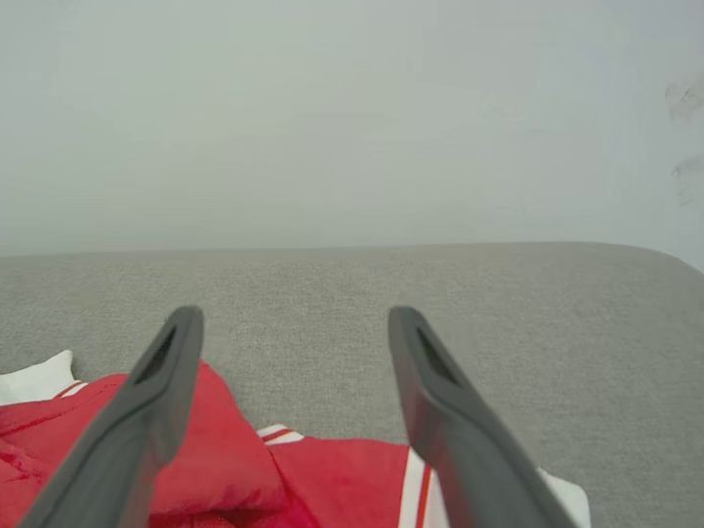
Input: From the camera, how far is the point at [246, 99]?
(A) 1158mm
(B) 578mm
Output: (B)
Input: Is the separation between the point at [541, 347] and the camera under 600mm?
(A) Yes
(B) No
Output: (A)
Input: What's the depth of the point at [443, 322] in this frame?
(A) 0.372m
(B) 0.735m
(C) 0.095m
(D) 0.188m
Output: (A)
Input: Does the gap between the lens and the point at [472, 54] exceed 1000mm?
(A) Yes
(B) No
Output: (B)
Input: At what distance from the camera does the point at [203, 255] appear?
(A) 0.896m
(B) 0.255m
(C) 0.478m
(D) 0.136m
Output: (C)
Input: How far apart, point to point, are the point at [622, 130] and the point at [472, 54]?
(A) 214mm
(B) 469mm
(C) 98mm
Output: (A)
